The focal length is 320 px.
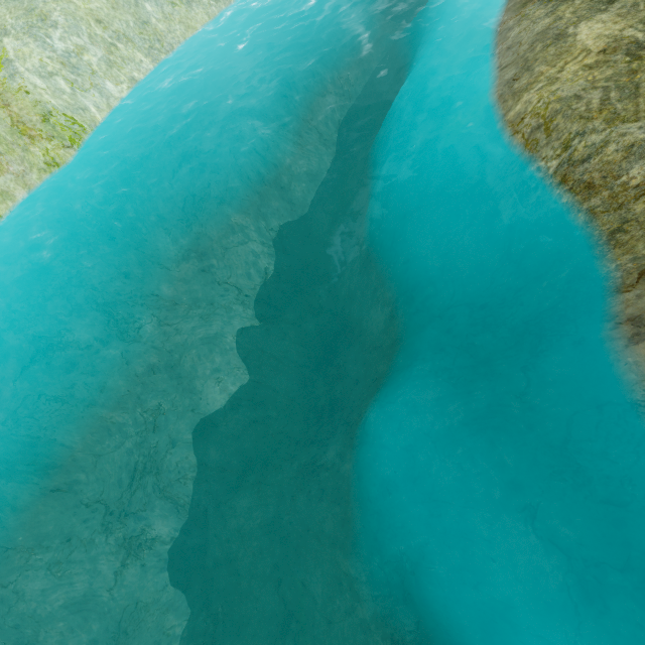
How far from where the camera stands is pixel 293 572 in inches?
449

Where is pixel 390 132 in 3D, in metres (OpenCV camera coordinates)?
(2.83, -7.91, 13.42)

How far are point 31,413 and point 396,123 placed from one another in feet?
59.9

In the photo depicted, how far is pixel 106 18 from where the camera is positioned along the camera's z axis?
15.9m

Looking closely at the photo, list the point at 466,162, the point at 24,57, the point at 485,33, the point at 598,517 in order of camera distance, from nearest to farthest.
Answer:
1. the point at 598,517
2. the point at 466,162
3. the point at 485,33
4. the point at 24,57

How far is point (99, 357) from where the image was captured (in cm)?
1358

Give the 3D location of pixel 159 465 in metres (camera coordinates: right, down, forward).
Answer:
(-6.59, 5.77, 13.05)

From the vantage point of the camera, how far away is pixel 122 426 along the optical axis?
1370cm

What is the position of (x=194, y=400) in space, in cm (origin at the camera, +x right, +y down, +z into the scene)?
(-558, 339, 1402)

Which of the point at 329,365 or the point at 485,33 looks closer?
the point at 485,33

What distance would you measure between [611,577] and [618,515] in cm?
94

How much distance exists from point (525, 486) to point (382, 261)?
28.1ft

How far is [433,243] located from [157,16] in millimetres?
19253

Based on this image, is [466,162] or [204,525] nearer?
[466,162]

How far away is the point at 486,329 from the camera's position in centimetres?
845

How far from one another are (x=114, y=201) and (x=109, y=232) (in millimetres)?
1629

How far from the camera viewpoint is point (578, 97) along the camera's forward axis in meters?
7.21

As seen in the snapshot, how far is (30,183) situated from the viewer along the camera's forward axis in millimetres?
14383

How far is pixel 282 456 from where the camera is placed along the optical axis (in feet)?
44.7

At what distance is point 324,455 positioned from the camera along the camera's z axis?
1255cm

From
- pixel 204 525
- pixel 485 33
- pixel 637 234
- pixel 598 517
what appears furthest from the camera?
pixel 204 525

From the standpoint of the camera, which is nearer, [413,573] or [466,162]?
[413,573]

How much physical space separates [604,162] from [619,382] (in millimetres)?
4515
